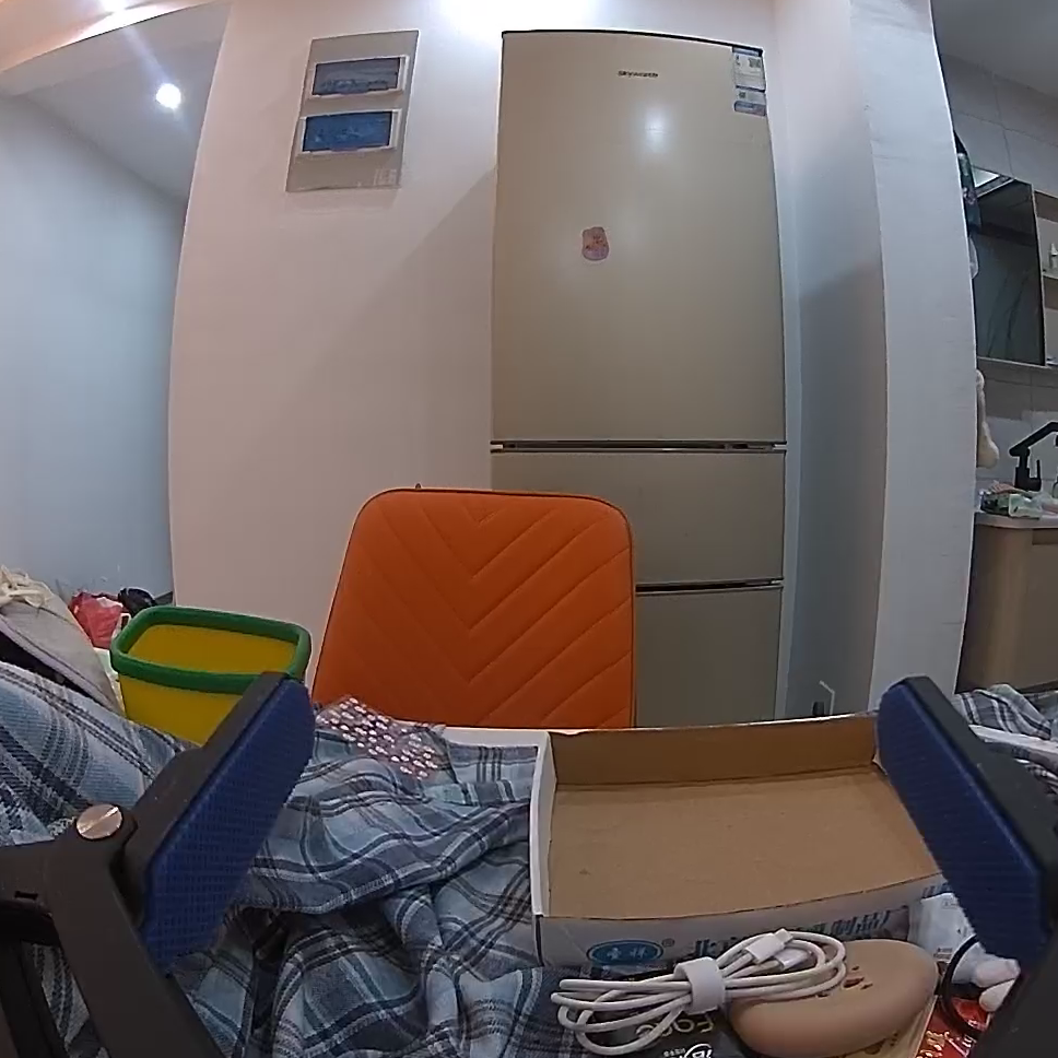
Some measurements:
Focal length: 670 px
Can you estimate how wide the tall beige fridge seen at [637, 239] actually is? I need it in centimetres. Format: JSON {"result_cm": 51.4}
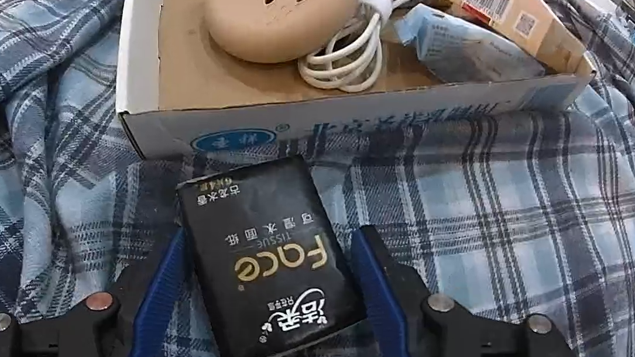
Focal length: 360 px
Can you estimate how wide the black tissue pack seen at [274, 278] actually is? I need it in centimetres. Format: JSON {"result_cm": 4.5}
